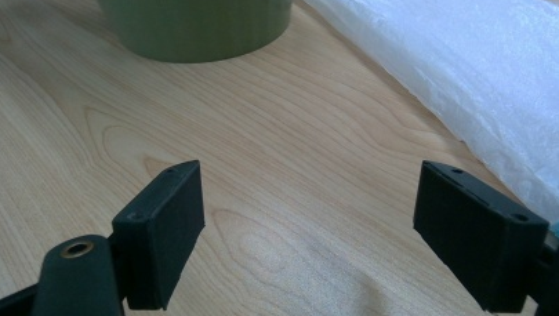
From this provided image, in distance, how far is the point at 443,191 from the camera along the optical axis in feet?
0.276

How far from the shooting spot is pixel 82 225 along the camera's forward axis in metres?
0.145

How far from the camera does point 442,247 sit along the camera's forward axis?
8.5 centimetres

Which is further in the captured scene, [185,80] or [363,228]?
[185,80]

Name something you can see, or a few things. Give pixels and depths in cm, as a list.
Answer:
- bag (475, 79): 21.7 cm

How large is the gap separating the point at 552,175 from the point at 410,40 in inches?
5.65

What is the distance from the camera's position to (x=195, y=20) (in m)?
0.210

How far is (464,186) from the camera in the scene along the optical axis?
0.259 feet

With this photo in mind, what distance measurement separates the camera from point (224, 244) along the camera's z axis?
5.39 inches

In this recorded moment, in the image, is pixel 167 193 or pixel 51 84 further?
pixel 51 84

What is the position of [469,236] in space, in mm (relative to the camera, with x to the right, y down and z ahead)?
(48, 20, 75)

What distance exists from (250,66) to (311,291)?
0.561 feet

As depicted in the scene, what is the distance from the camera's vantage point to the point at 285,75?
0.739 feet

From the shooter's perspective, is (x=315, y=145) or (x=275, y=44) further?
(x=275, y=44)

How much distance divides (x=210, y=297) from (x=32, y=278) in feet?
0.257

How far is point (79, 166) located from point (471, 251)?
0.189 m

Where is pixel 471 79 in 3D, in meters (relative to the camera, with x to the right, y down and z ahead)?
(0.140, -0.057, 0.217)

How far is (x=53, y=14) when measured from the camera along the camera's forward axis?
30.1 centimetres
